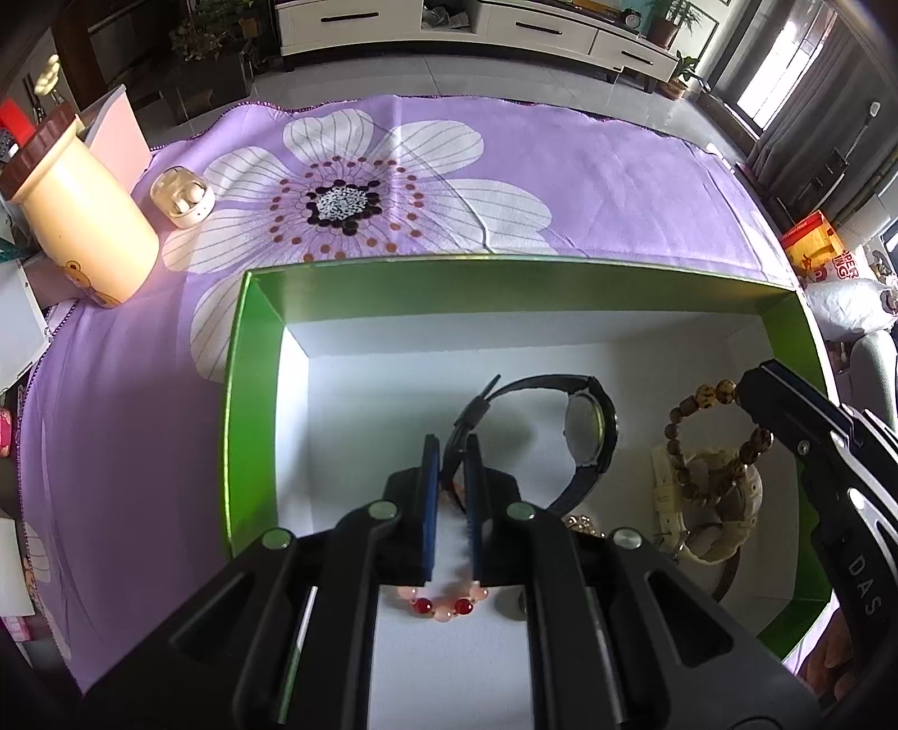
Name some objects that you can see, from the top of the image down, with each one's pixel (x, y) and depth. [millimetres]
1. small clear round container: [182, 195]; 170 mm
2. green box: [316, 351]; 148 mm
3. black wristwatch: [590, 431]; 120 mm
4. pink beaded bracelet: [444, 611]; 119 mm

